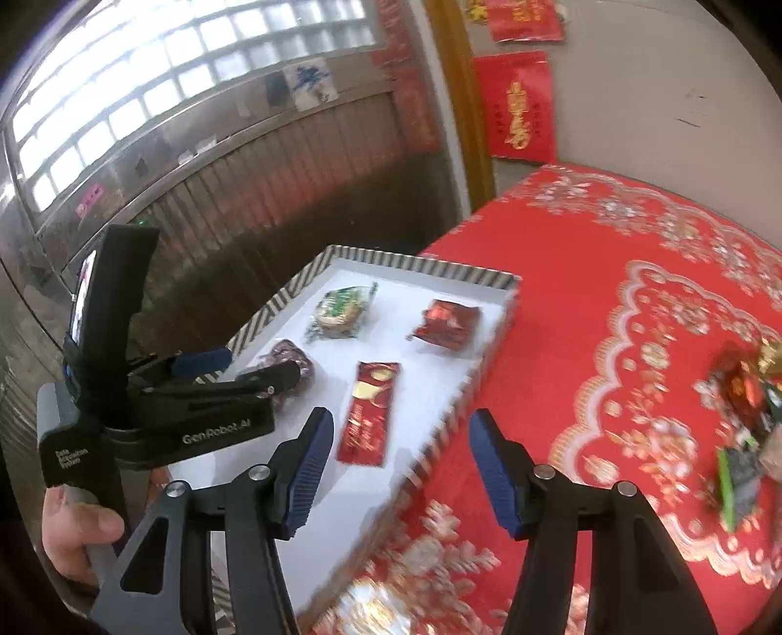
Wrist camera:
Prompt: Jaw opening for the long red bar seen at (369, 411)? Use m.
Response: 0.030

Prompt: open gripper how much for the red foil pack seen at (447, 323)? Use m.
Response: 0.041

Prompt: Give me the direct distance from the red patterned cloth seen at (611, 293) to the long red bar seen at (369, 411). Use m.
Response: 0.248

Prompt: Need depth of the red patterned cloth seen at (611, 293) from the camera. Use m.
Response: 0.237

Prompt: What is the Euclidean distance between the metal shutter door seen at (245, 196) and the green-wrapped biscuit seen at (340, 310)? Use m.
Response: 0.258

